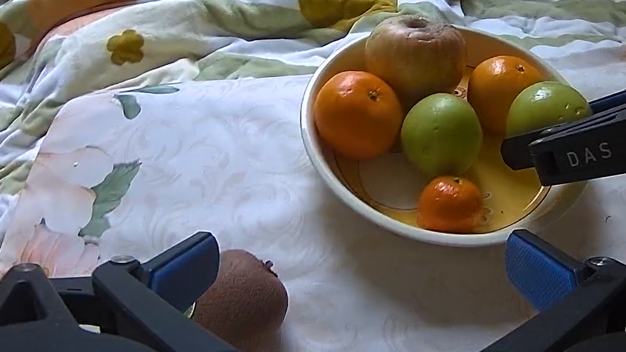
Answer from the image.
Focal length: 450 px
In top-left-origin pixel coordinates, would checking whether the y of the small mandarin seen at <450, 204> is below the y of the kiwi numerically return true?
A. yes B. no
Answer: A
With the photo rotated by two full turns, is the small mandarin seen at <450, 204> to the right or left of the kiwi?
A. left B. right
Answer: B
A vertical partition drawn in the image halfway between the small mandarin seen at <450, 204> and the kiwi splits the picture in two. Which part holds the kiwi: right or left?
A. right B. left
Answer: B
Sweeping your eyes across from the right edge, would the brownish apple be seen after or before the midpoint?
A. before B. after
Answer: A
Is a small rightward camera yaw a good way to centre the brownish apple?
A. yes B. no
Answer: A
